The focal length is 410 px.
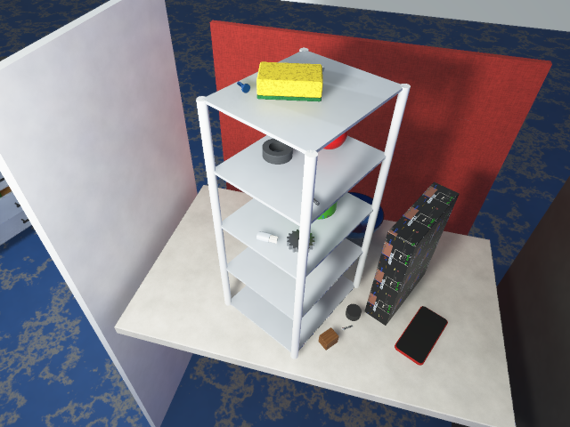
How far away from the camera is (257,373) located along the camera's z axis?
1.609m

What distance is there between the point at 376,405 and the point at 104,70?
4.673ft

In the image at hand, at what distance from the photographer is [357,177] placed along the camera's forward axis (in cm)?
71.1

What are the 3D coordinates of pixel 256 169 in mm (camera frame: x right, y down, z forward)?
(-51, -78, 721)

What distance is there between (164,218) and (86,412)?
867mm

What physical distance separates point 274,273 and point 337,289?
0.217 m

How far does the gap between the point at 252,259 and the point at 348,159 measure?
0.331 metres

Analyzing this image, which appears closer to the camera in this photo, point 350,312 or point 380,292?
point 380,292

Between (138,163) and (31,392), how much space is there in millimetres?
1142

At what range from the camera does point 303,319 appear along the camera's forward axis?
973mm

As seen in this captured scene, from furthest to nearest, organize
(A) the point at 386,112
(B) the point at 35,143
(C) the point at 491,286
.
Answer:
(A) the point at 386,112
(C) the point at 491,286
(B) the point at 35,143

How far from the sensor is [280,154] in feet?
2.371

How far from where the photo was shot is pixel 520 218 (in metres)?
2.277

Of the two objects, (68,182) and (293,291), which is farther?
(293,291)

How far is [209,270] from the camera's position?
107.7 centimetres

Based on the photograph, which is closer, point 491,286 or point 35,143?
point 35,143

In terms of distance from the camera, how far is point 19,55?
61.4cm

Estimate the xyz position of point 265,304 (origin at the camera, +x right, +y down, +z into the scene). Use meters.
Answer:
(-0.047, 0.224, 1.000)

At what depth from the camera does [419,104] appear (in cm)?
117.2

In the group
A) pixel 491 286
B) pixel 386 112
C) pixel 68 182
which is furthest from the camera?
pixel 386 112

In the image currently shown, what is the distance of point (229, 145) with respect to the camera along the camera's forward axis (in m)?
1.451

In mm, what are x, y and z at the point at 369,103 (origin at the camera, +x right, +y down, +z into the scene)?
(129, -168, 623)

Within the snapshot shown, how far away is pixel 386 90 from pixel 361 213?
274 millimetres
